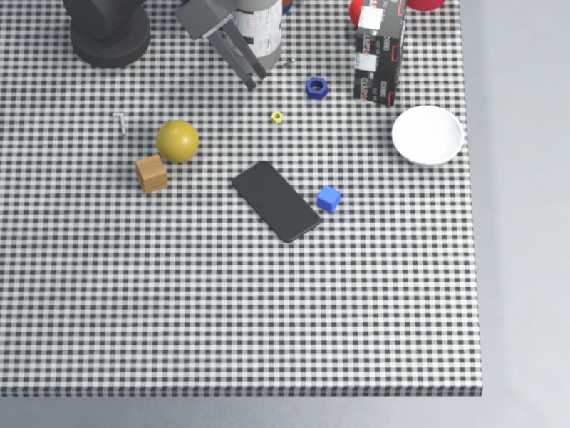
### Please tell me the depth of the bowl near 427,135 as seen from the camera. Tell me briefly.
From the lens, the bowl near 427,135 is about 3.91 m away.

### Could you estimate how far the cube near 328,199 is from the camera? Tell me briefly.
The cube near 328,199 has a depth from the camera of 3.81 m.

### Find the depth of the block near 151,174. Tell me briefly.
The camera sees the block near 151,174 at a depth of 3.82 m.

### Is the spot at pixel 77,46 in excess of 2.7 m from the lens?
yes

